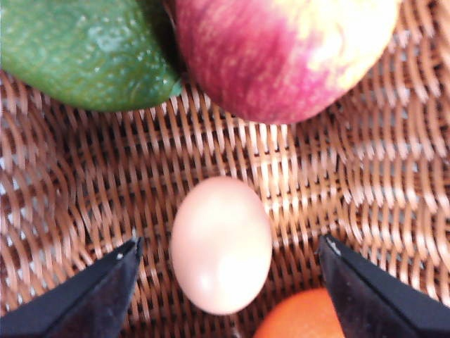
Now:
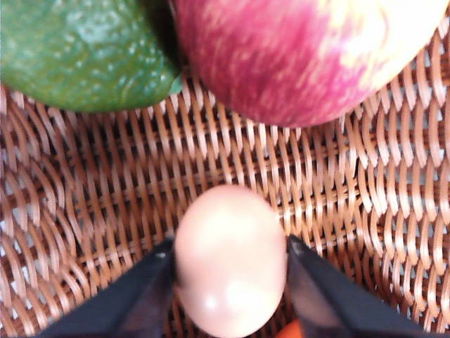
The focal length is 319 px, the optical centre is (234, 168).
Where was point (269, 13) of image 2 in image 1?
[250, 28]
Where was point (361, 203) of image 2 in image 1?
[342, 196]
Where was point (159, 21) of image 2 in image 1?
[162, 34]
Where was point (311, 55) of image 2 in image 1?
[284, 61]
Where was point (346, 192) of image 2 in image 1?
[328, 186]
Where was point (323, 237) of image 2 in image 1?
[308, 227]
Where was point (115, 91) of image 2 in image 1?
[125, 92]
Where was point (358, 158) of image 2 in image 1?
[337, 154]
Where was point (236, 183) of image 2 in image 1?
[229, 176]
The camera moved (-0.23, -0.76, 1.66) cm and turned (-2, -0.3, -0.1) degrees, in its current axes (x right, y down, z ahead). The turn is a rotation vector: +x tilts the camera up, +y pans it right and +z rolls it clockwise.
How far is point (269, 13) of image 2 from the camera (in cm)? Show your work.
Same point in image 1: (250, 28)
Lens distortion: small
Without the rotation = (250, 28) rotated by (2, 0.3, 0.1) degrees = (252, 14)
Parallax in x = 252 - 269 = -17 px
Pixels from centre = 252 - 234 = 18 px
Depth = (focal length * move right - pixels from centre * move ahead) / parallax = (319 * (-0.23) - 18 * 1.66) / (-17) = (-73.37 - 29.88) / (-17) = -103.25 / (-17) = 6.1 cm
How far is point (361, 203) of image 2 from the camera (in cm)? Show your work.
Same point in image 1: (342, 196)
Lens distortion: small
Without the rotation = (342, 196) rotated by (2, 0.3, 0.1) degrees = (344, 185)
Parallax in y = 185 - 203 = -18 px
Pixels from centre = 185 - 168 = 17 px
Depth = (focal length * move down - pixels from centre * move ahead) / parallax = (319 * (-0.76) - 17 * 1.66) / (-18) = (-242.44 - 28.22) / (-18) = -270.66 / (-18) = 15.0 cm
